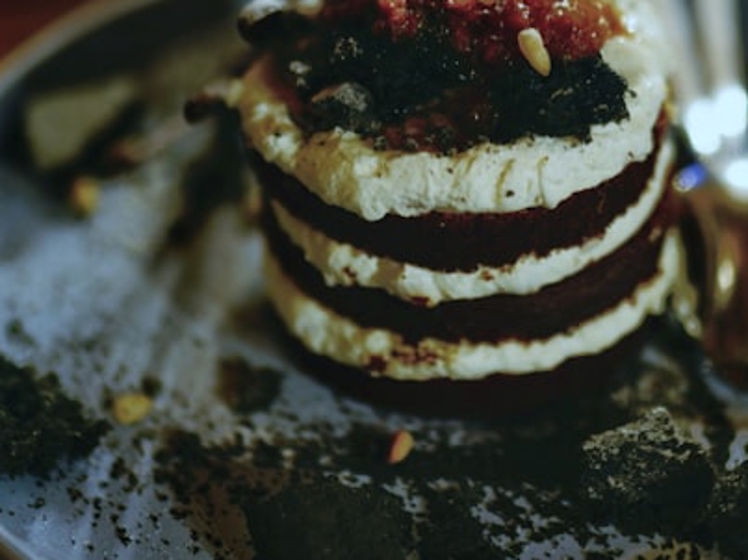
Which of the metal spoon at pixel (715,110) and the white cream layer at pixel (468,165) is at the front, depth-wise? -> white cream layer
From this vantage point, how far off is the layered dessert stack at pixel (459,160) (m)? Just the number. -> 0.325
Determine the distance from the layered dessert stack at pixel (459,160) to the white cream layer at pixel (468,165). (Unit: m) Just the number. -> 0.002
